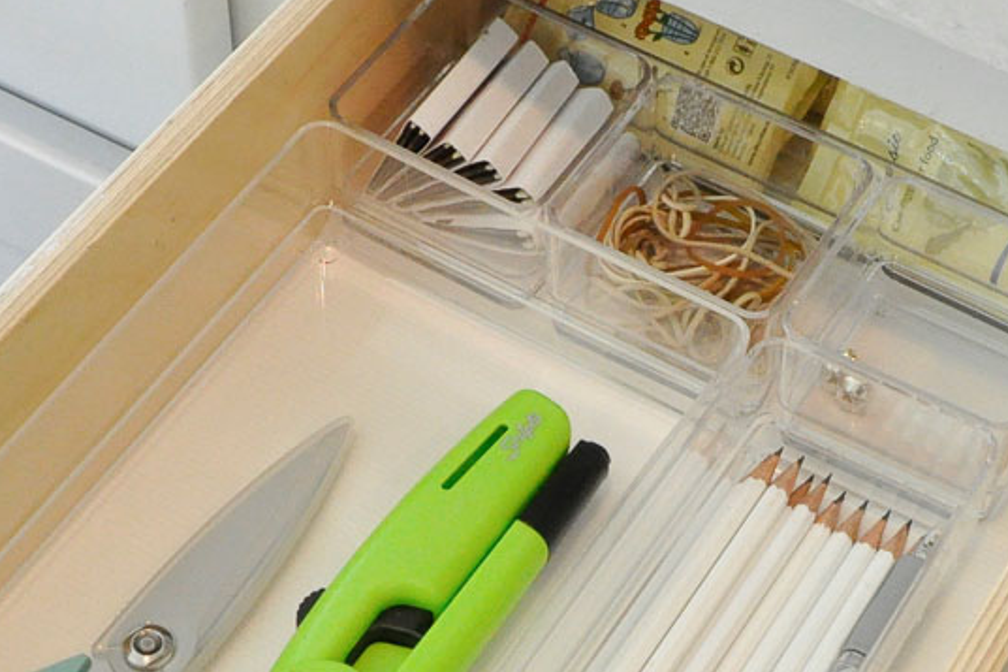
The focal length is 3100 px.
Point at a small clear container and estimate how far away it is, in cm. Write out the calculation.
Position in the image: (691, 187)
Edges: (546, 213), (869, 198)
Size in pixels = sqrt((869 - 546)**2 + (213 - 198)**2) = 323 px
Real size ~ 10.1 cm
Depth = focal length * real size / size in pixels = 3100 * 10.1 / 323 = 96.9 cm
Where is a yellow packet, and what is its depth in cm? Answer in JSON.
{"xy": [681, 53], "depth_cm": 96.8}
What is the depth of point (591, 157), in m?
0.96
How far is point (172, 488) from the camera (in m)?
0.92
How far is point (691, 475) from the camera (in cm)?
91.2
